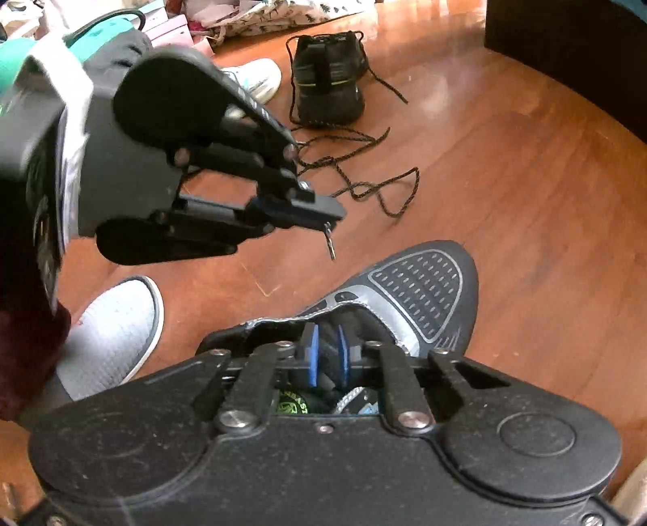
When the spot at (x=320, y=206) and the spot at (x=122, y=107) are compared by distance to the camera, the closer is the spot at (x=122, y=107).
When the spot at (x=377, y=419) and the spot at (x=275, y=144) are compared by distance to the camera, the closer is the spot at (x=377, y=419).
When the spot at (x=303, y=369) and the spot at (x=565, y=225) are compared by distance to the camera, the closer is the spot at (x=303, y=369).
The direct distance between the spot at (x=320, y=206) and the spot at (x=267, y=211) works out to 2.5 cm.
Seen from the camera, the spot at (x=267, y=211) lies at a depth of 12.5 cm.
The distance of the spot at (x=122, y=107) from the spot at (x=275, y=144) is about 5.8 cm.
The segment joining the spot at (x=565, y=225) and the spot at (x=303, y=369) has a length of 32.4 cm.
